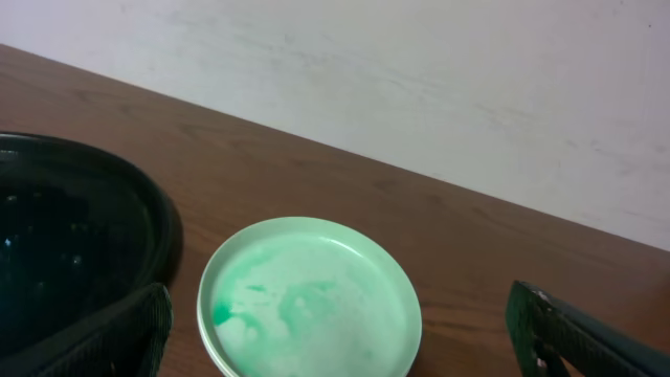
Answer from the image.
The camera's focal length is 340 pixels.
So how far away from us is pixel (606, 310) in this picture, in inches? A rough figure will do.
16 inches

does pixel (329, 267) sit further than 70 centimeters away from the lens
no

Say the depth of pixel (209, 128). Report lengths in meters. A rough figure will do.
0.56 meters

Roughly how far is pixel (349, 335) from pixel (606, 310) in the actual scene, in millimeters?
340 millimeters

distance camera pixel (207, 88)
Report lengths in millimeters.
619 millimeters

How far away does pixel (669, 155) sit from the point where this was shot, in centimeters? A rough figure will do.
52 centimeters

